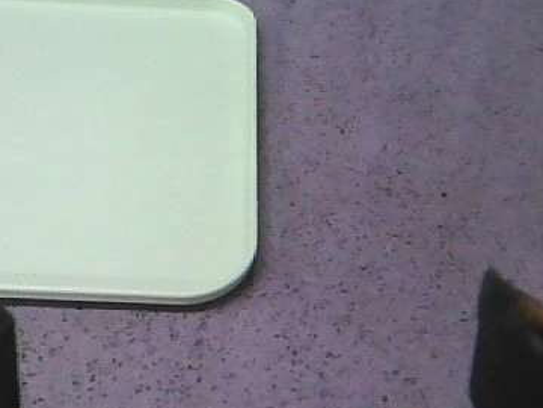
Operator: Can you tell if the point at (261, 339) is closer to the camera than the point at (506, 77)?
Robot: yep
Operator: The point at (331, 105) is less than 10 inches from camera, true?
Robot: nope
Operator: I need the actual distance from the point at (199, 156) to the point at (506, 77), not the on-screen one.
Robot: 8.3 inches
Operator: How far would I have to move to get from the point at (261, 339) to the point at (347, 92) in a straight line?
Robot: 7.4 inches
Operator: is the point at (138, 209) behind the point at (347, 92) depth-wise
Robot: nope
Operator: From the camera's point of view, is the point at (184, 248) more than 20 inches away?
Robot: nope
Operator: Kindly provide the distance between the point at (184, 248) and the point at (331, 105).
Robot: 5.7 inches
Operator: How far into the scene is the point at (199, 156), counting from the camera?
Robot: 15.9 inches
